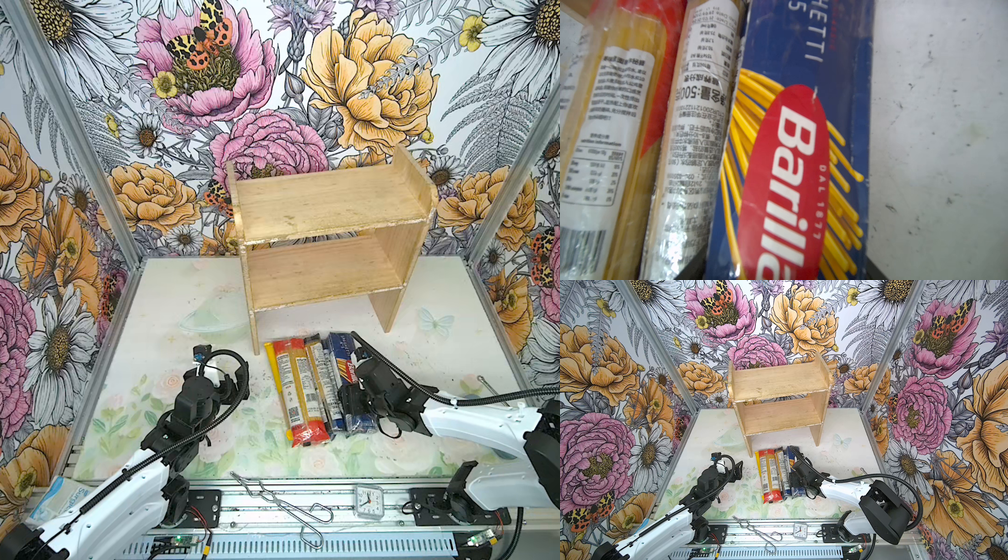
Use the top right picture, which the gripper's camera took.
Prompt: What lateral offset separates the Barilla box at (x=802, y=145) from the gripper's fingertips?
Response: 0.4 inches to the right

